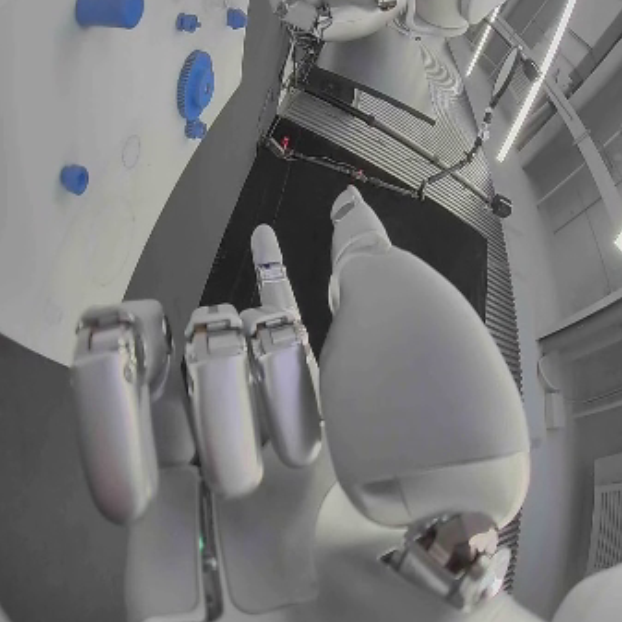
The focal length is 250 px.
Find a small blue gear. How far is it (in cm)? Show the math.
Position in the image: (198, 76)
Opposite edges: (195, 50), (195, 119)
Span in the image = 119 − 50 = 69 px
True span ≈ 6.0 cm
Distance = focal length × true span ÷ span in the image = 250 × 6.0 ÷ 69 = 21.7 cm
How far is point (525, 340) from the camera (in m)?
1.595
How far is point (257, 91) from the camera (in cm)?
47.8
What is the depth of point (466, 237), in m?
1.346
